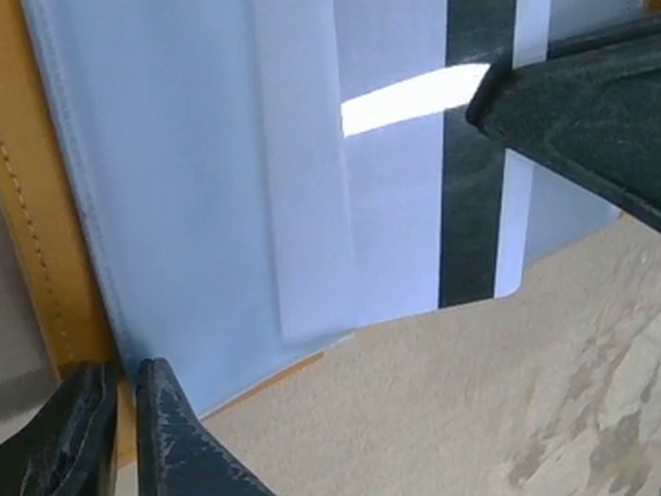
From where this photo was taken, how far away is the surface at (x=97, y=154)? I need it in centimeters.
12.5
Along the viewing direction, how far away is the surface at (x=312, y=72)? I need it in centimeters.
14.1
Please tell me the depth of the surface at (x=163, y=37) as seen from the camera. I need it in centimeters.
12.5
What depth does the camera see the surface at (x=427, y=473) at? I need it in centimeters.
22.9
